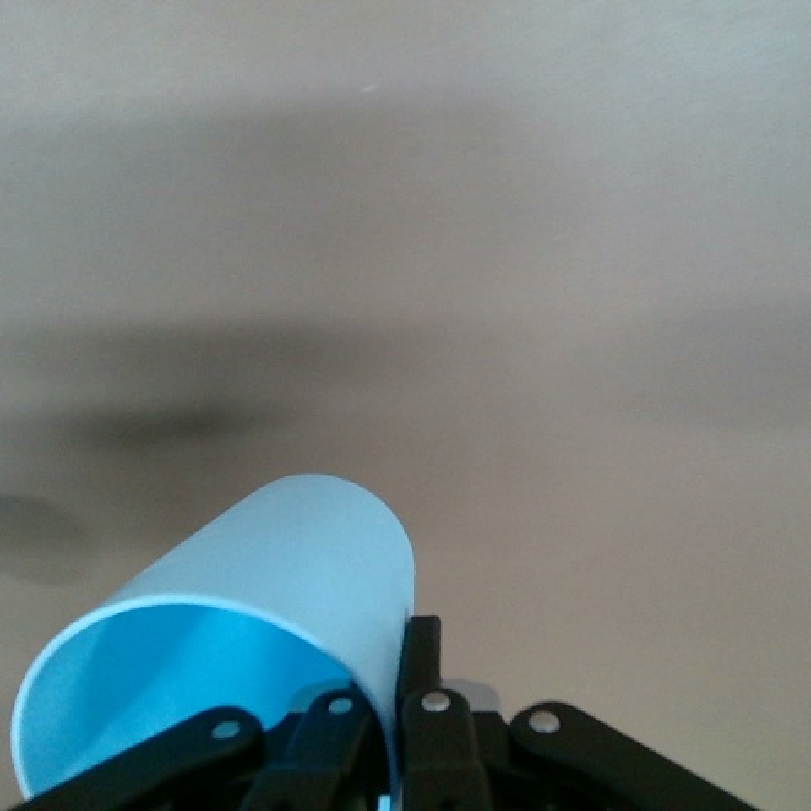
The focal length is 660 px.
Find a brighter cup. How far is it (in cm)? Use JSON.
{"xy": [288, 598], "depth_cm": 11.7}
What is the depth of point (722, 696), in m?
0.483
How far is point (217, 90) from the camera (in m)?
0.320
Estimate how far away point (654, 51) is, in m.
0.301
